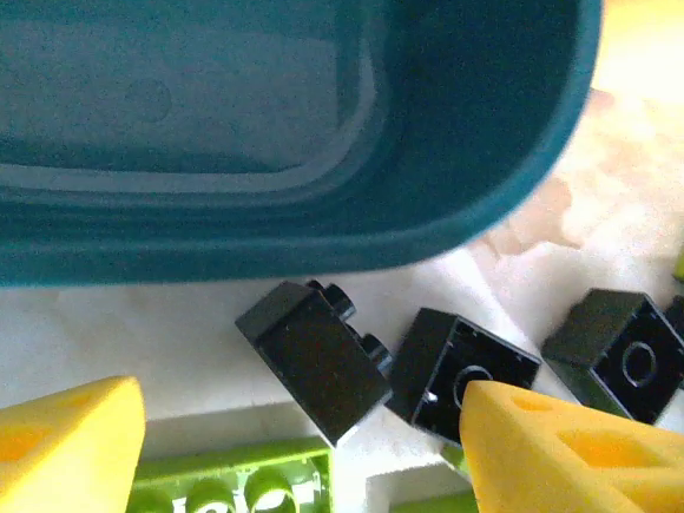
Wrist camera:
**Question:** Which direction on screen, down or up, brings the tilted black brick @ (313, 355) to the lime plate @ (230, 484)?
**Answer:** down

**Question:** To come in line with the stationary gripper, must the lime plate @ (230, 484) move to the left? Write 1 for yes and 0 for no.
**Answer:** 0

